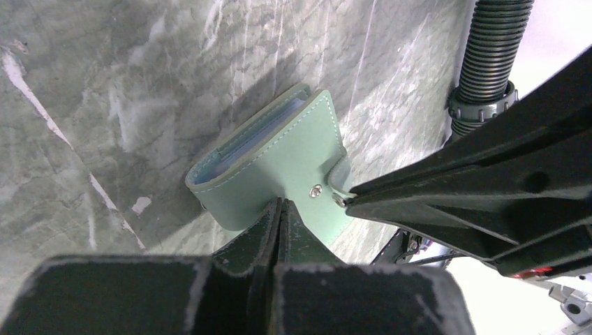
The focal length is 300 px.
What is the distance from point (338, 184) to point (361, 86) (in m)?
0.076

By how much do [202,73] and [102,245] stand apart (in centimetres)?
7.7

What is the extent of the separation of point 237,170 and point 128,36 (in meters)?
0.058

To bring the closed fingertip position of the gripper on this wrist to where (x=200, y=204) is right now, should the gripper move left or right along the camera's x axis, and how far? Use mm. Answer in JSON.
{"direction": "left", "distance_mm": 39}

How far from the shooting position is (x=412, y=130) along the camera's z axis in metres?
0.304

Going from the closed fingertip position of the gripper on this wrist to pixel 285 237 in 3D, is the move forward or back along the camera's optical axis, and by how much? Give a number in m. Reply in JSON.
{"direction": "back", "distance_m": 0.055}

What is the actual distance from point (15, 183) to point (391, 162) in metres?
0.275

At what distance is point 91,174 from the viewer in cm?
10.2

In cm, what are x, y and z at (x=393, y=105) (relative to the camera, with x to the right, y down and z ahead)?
(8.2, -5.4, 25.1)

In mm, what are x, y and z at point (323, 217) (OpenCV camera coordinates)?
(17, 29, 181)

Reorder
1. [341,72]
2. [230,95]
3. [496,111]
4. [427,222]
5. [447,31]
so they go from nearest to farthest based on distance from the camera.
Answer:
[230,95]
[427,222]
[341,72]
[447,31]
[496,111]

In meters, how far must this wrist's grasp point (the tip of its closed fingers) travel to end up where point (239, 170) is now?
0.036

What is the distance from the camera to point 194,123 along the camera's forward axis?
0.124m

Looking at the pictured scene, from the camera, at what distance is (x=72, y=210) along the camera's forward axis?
0.334 feet

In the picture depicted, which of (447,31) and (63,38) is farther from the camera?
(447,31)

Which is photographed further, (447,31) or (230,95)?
(447,31)

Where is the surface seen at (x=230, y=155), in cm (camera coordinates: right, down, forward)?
(-2.9, -0.6, 13.5)

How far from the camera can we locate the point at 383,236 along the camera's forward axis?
36.6 centimetres

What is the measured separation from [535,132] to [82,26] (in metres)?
0.157

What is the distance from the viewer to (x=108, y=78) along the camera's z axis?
0.095 metres

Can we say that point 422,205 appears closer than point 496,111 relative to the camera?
Yes

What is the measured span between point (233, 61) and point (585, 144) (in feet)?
0.430

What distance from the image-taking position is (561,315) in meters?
0.777

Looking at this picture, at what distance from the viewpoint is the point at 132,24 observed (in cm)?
9.4

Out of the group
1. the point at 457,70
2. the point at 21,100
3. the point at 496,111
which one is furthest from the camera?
the point at 457,70

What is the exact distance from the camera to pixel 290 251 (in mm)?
83

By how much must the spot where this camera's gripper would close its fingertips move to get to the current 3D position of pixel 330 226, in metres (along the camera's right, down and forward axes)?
(0.028, 0.019, 0.041)
